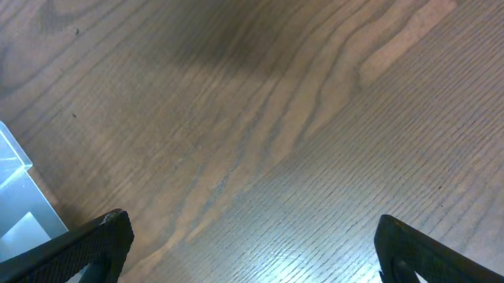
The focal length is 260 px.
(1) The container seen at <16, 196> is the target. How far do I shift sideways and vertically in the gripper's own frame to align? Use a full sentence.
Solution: The sideways and vertical offset from the gripper's axis to the container seen at <16, 196> is 25.7 centimetres to the left and 9.9 centimetres down.
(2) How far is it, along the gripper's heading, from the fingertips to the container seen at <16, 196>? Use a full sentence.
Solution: Depth-wise, along the approach, the container seen at <16, 196> lies in front of the fingers by 15.3 centimetres.
